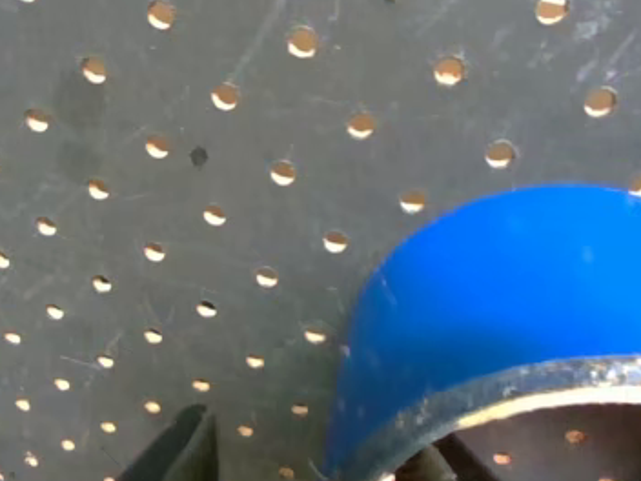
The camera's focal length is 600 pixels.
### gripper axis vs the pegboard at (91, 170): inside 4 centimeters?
no

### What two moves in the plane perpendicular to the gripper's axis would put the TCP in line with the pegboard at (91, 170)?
Aligning the claw with the pegboard at (91, 170) in the gripper frame takes 4.5 centimeters to the left and 2.7 centimeters up.

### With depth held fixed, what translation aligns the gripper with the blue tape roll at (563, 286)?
3.3 centimeters to the right and 3.1 centimeters up, roughly.

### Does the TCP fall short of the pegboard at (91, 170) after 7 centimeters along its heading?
no

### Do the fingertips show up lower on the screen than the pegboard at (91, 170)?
Yes.

